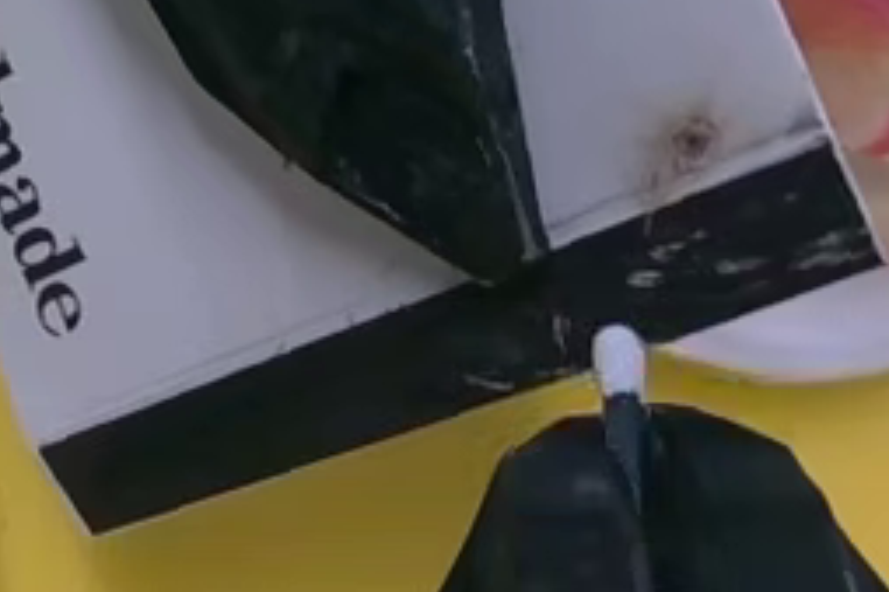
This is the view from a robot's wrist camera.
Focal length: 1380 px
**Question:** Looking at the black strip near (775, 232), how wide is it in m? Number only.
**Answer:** 0.010

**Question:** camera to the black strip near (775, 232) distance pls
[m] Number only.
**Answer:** 0.108

